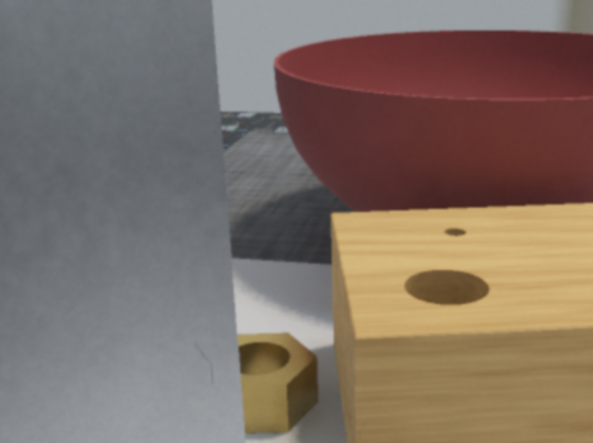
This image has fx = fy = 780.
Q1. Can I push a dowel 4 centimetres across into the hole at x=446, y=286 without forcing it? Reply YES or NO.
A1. NO

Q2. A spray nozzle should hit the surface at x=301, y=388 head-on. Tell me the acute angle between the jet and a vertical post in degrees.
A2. 90

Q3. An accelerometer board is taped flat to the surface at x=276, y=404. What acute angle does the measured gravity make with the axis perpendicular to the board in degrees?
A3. 90

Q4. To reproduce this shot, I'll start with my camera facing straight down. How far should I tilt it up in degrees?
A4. 70

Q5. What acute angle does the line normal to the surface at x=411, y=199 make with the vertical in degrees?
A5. 57

